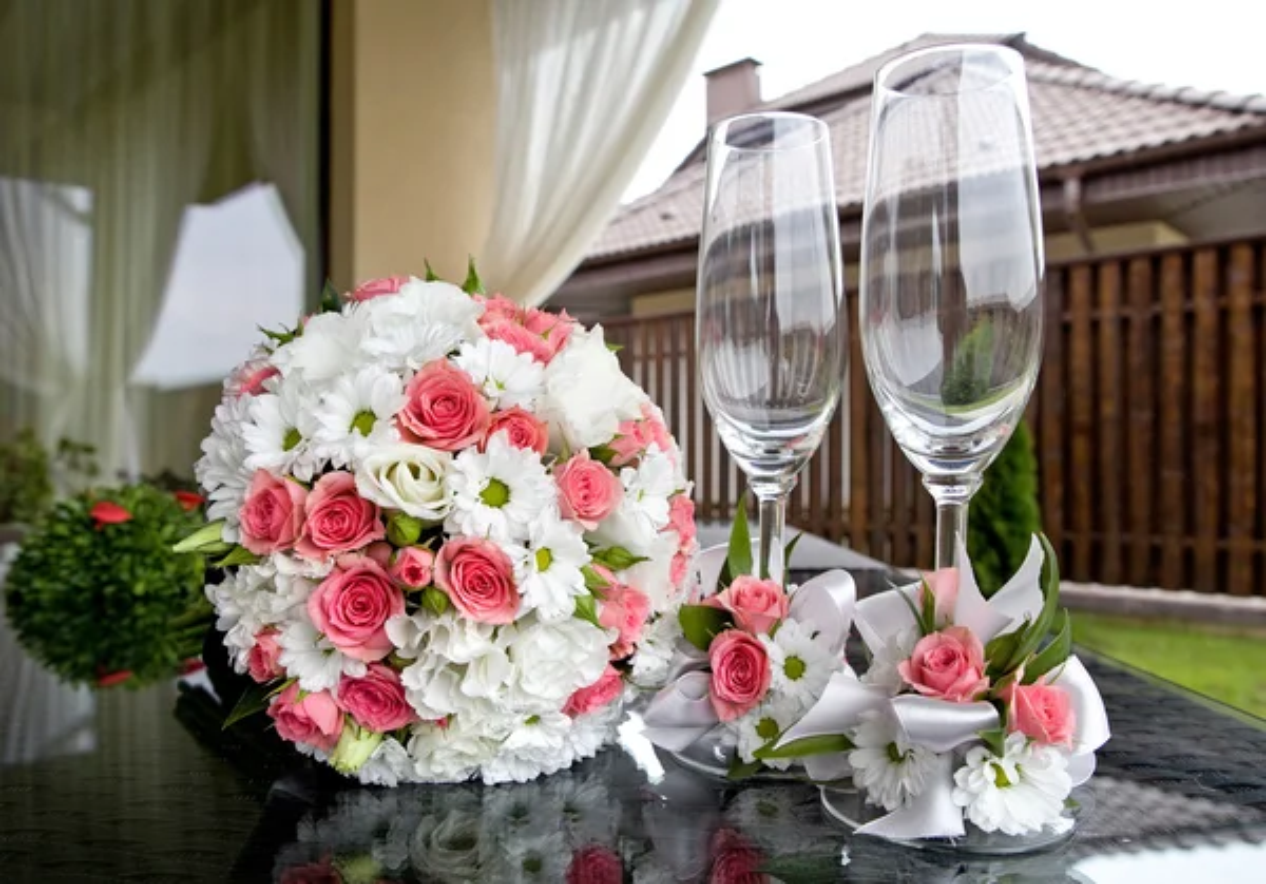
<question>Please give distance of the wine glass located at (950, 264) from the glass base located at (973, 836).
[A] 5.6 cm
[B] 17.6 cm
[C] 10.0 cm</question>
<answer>[B]</answer>
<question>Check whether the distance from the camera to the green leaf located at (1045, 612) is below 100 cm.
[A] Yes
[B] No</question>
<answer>[A]</answer>
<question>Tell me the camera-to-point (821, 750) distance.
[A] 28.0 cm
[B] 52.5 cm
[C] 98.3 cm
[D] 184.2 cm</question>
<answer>[B]</answer>
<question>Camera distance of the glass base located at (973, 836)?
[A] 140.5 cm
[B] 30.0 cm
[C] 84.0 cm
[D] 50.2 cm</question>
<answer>[D]</answer>
